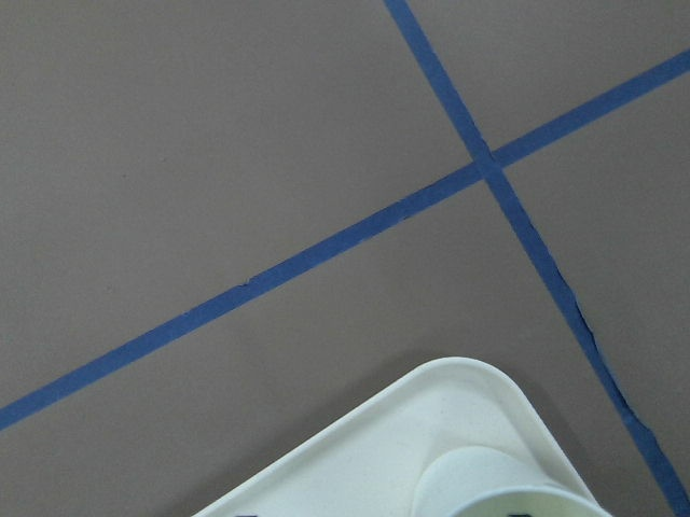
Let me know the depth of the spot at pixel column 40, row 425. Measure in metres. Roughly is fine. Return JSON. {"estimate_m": 0.25}
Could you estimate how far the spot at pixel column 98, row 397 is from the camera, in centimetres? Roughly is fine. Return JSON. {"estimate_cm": 25}
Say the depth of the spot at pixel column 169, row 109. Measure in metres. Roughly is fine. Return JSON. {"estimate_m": 0.26}
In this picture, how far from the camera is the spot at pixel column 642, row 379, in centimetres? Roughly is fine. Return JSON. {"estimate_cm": 24}
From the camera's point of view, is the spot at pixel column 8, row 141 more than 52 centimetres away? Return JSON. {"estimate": false}
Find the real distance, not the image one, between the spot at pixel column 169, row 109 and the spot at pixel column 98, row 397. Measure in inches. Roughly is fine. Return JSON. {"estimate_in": 6}
